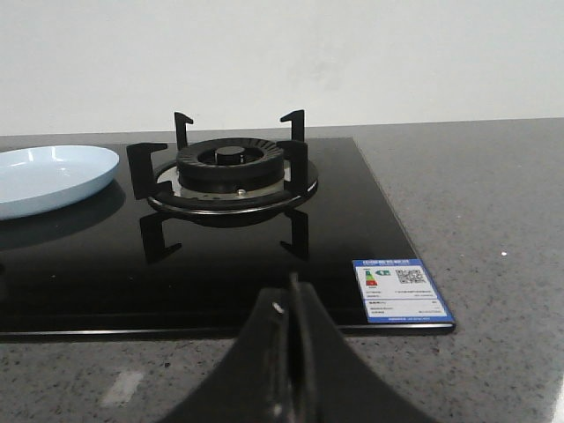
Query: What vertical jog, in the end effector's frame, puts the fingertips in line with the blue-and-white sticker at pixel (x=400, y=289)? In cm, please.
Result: 7.1 centimetres down
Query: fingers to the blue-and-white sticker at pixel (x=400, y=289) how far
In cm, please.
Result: about 16.3 centimetres
